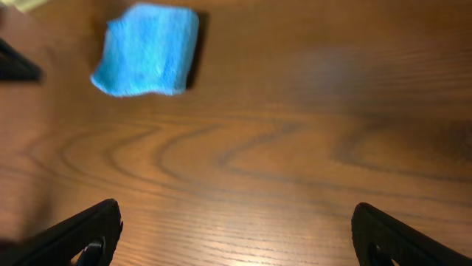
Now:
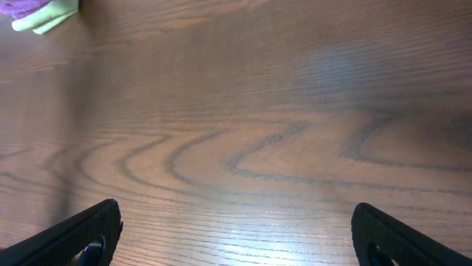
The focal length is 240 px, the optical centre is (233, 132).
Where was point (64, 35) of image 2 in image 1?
[51, 15]
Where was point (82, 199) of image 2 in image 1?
[65, 189]
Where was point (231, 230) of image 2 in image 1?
[218, 227]
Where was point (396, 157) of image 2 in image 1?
[384, 162]
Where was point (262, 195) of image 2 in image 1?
[250, 194]
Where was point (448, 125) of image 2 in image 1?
[436, 134]
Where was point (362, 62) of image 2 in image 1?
[358, 66]
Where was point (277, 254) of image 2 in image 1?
[262, 253]
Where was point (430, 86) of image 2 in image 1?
[422, 94]
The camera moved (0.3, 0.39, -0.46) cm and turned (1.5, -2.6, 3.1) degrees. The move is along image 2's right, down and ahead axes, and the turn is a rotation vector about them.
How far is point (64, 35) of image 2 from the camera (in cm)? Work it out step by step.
Match in image 1: (51, 15)
Lens distortion: small
Without the rotation = (51, 15) rotated by (-1.5, 2.6, -3.1) degrees = (64, 36)
Shift in y = 36 - 35 = 1 px, too small to triangulate
Estimated depth ≈ 54.0 cm
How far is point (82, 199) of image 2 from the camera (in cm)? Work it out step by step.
Match in image 1: (65, 189)
Lens distortion: small
Without the rotation = (65, 189) rotated by (-1.5, 2.6, -3.1) degrees = (83, 202)
Shift in y = 202 - 199 = 3 px, too small to triangulate
Estimated depth ≈ 40.4 cm
